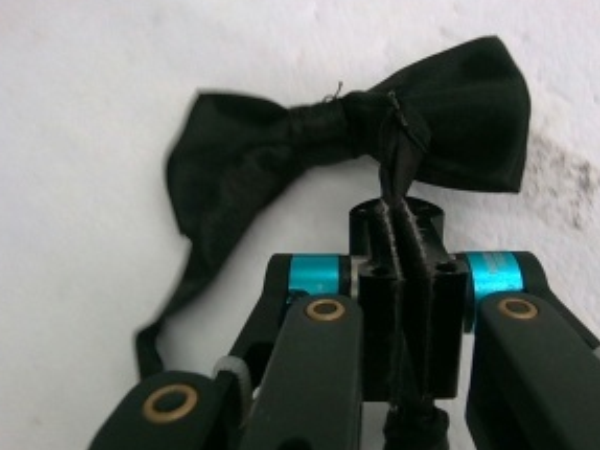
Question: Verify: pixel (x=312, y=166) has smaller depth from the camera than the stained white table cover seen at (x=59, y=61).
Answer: yes

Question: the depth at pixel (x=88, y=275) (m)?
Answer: 0.142 meters

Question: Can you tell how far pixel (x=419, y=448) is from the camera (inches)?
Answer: 3.4 inches

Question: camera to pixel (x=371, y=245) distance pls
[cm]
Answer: 9.5 centimeters

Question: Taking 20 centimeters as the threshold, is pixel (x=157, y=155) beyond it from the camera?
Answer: no

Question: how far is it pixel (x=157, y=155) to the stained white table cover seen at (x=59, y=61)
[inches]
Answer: 2.3 inches

